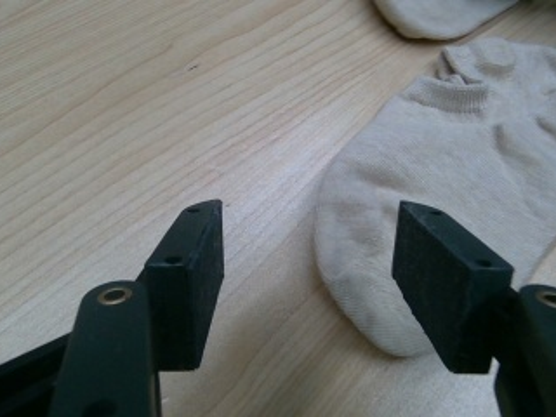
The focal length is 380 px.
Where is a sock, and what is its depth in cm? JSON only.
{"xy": [478, 146], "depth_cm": 15.8}
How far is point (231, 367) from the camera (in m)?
0.12
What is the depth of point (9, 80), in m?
0.18
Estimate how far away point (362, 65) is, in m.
0.19
